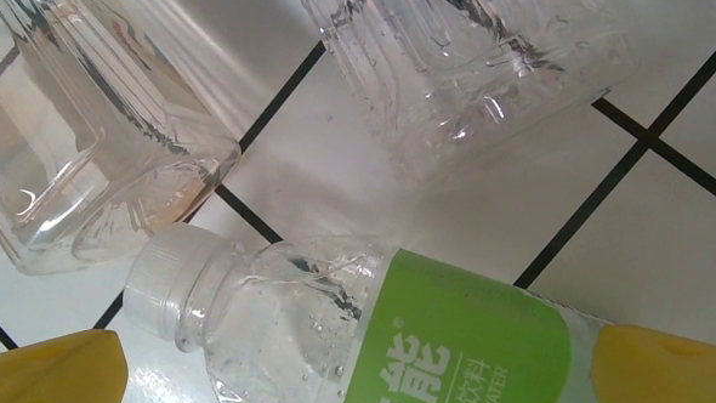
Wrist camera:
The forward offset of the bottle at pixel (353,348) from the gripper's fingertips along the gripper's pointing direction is 0.7 centimeters.
